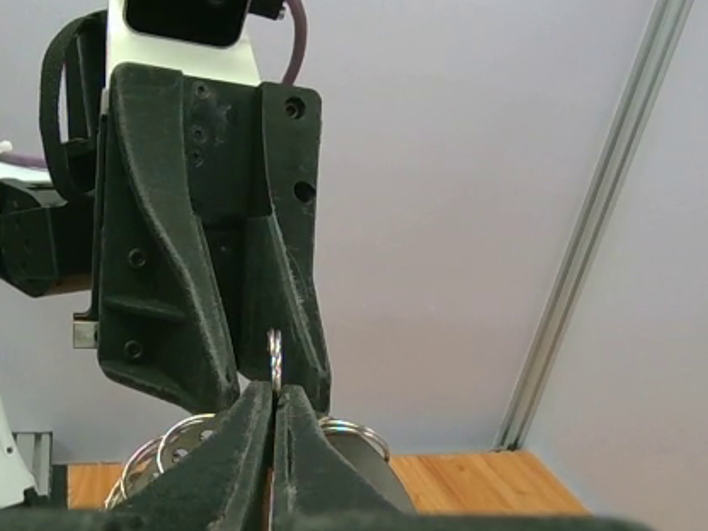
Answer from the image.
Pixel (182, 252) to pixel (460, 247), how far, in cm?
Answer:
Around 79.3 centimetres.
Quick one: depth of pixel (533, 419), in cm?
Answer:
Around 109.6 centimetres.
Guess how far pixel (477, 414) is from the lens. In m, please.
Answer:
Around 1.085 metres.
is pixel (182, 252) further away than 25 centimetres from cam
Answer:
No.
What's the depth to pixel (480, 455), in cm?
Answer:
Around 102.6 centimetres.
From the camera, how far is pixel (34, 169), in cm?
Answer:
Around 41.0 centimetres.
